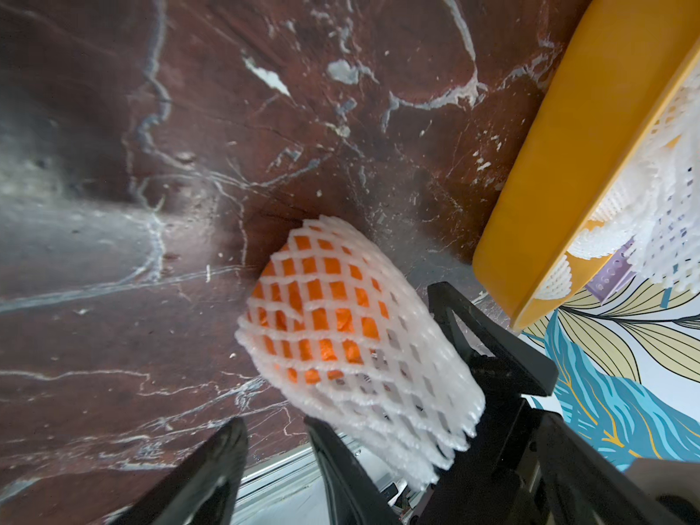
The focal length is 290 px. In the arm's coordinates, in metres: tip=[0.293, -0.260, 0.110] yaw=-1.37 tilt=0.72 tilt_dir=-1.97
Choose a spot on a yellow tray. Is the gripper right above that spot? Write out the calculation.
Yellow tray: pixel (639, 42)
Going straight down, the gripper lands at: (346, 352)
Gap right in the picture: about 0.174 m
Gap up in the picture: about 0.065 m
Picture right, in the arm's axes = (cos(yaw), sin(yaw)) = (cos(-1.37), sin(-1.37)) = (0.199, -0.980)
Picture up, in the arm's axes = (-sin(yaw), cos(yaw)) = (0.980, 0.199)
Move = gap right * picture right + gap up * picture up = 0.174 * (0.199, -0.980) + 0.065 * (0.980, 0.199) = (0.098, -0.158) m
Target = tip + move = (0.293, -0.260) + (0.098, -0.158) = (0.391, -0.418) m
Length of the move = sqrt(0.098^2 + (-0.158)^2) = 0.186 m
Lined up (within 0.02 m)? 0.186 >= 0.02, so no
